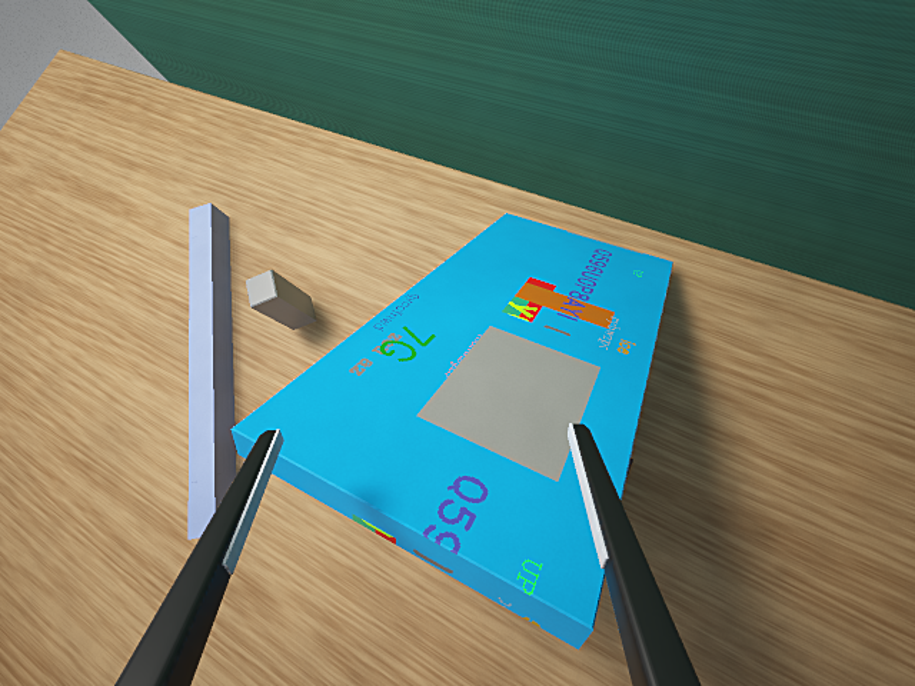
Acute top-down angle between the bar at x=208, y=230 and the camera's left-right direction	80°
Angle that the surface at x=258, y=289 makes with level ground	0°
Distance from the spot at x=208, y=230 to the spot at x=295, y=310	11.4 cm
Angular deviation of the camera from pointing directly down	19°
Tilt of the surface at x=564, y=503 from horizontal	41°
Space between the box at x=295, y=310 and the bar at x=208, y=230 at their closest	4.9 cm
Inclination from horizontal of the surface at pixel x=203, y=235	2°
